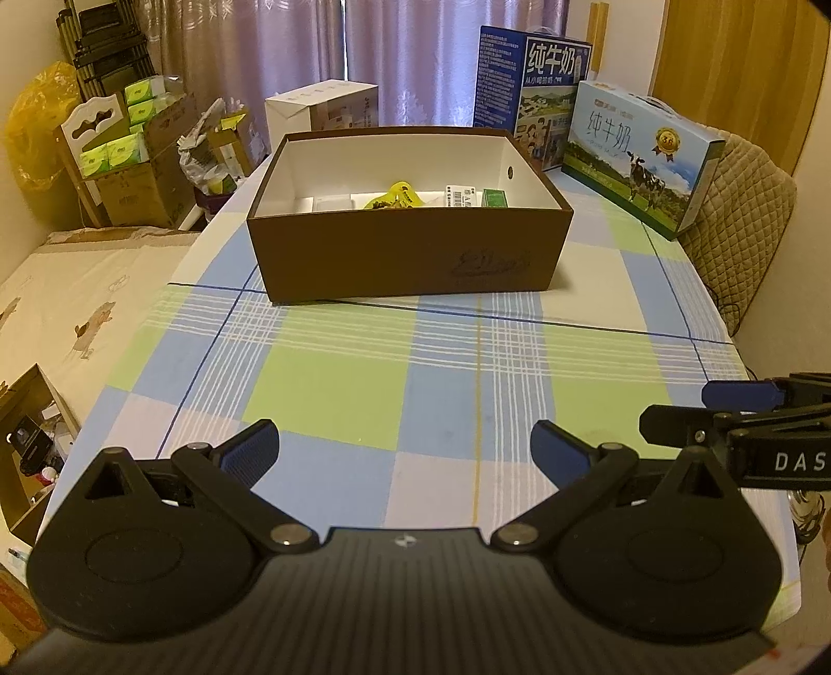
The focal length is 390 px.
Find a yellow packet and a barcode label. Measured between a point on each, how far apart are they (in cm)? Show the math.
Yellow packet: pixel (396, 196), depth: about 56.6 cm
Barcode label: pixel (460, 196), depth: about 46.0 cm
Gap across the image: about 9.0 cm
Depth gap = 56.6 - 46.0 = 10.6 cm
Straight-line distance = sqrt(gap across the image^2 + depth gap^2) = sqrt(9.0^2 + 10.6^2) = 13.9 cm
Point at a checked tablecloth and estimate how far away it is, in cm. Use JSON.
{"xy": [333, 385], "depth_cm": 36.5}
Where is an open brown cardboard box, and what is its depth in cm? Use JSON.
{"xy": [411, 255], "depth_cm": 40.0}
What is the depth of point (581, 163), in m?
0.648
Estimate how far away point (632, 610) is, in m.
0.037
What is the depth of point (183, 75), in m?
1.300
